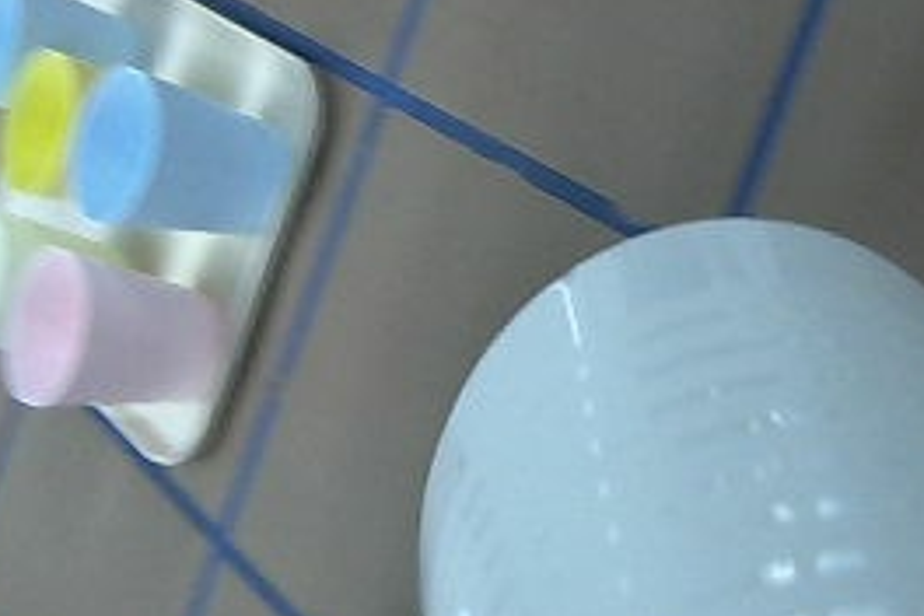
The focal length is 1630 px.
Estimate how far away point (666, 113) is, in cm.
65.2
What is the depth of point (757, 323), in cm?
15.7
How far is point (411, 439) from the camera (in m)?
0.719
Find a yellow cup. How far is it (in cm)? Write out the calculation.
Pixel: (47, 89)
Edges: (21, 191), (58, 52)
Size in the image = √((58 - 21)² + (191 - 52)²) = 144 px
Real size ≈ 7.4 cm
Depth = focal length · real size / size in the image = 1630 · 7.4 / 144 = 83.8 cm
